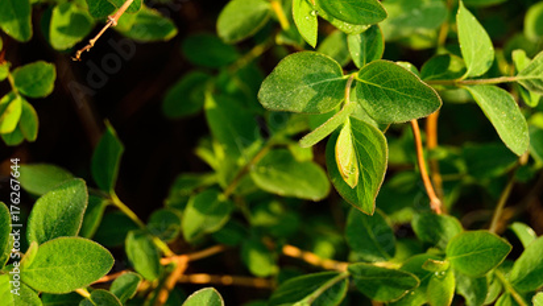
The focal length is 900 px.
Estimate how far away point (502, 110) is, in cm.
31.2
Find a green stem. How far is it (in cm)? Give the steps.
Location: (139, 222)
Endpoints: (110, 193), (173, 255)
Apparent size = sqrt((173 - 110)**2 + (255 - 193)**2) = 88 px
Physical size ~ 3.6 cm
Distance = focal length * physical size / apparent size = 900 * 3.6 / 88 = 36.8 cm
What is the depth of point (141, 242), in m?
0.35
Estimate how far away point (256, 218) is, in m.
0.40
